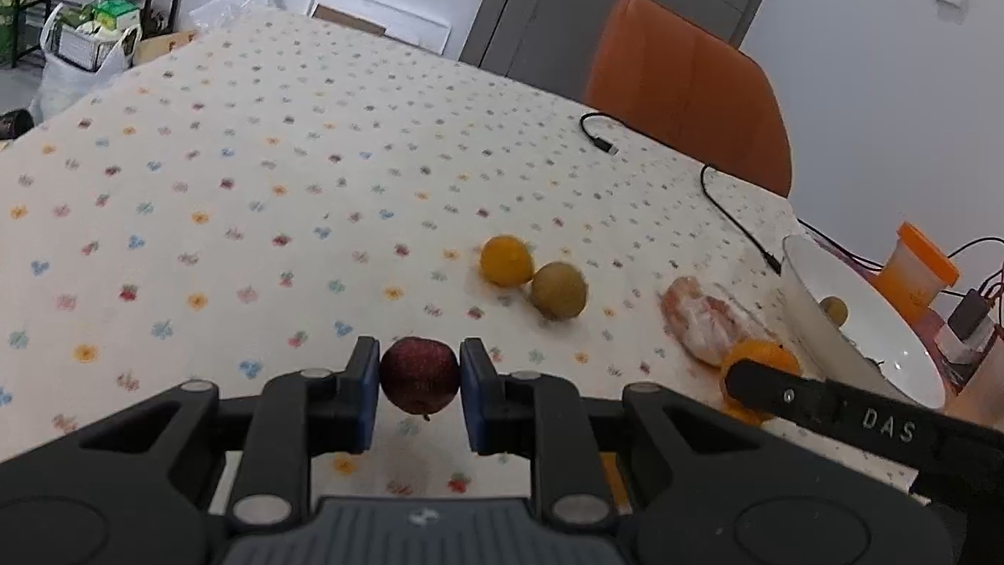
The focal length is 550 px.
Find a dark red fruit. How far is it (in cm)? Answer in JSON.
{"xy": [420, 373], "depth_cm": 13.1}
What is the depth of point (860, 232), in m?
0.974
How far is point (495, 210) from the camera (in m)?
0.324
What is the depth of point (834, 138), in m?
1.117
